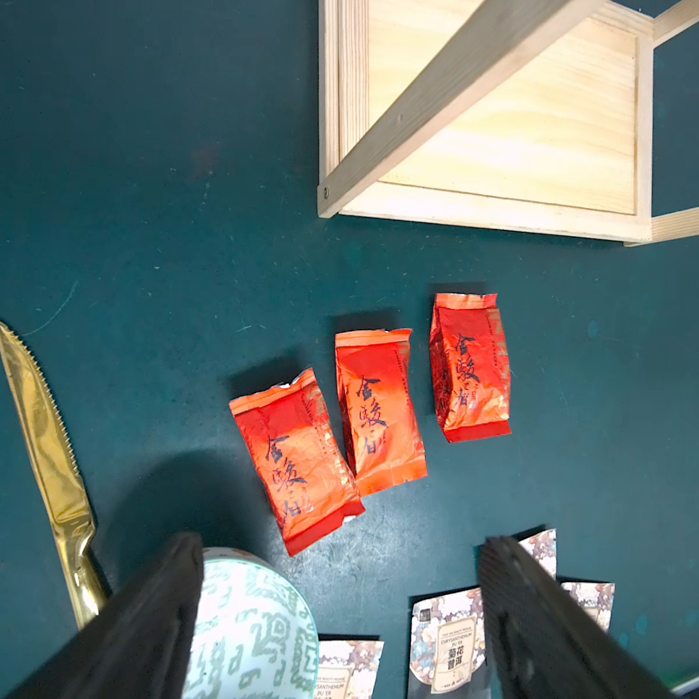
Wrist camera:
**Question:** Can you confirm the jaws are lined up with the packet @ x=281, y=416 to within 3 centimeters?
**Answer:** No

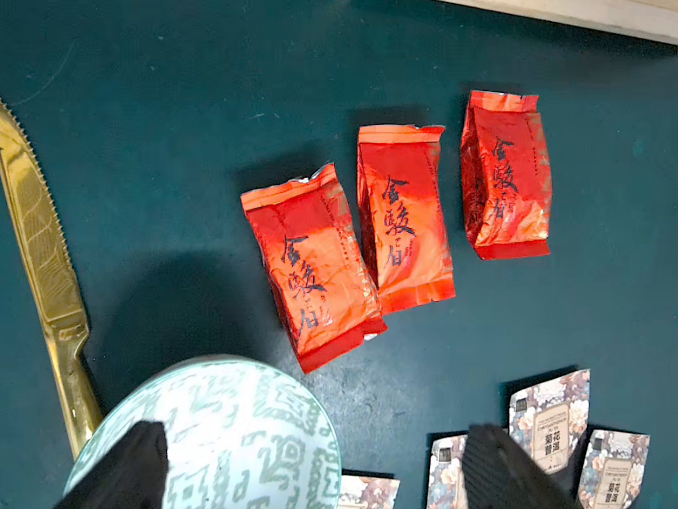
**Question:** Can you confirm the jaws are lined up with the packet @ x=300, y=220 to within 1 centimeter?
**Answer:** No

